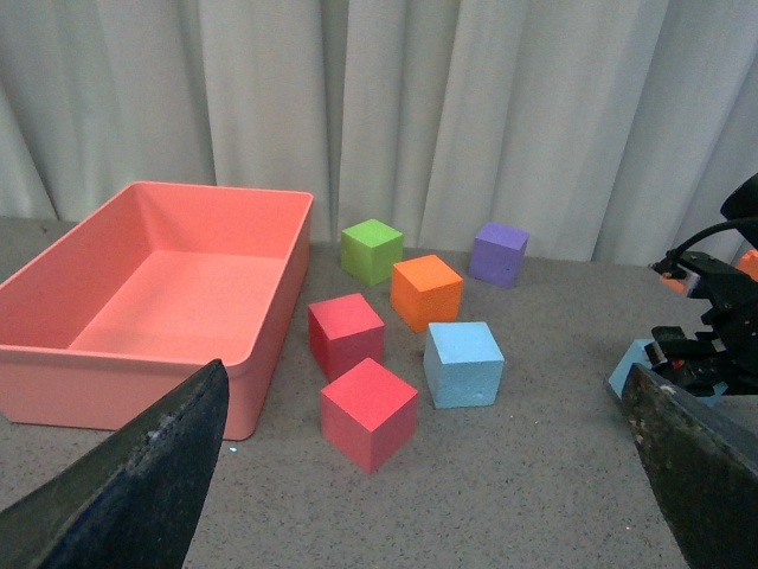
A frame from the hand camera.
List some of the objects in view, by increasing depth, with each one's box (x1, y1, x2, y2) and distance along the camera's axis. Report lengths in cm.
red cube: [321, 358, 418, 474]; 37.3 cm
red cube: [309, 293, 385, 382]; 45.6 cm
orange cube: [391, 255, 463, 333]; 52.0 cm
green cube: [341, 219, 403, 286]; 60.2 cm
pink plastic bin: [0, 183, 313, 440]; 60.9 cm
purple cube: [469, 222, 528, 288]; 63.0 cm
orange cube: [737, 249, 758, 281]; 65.4 cm

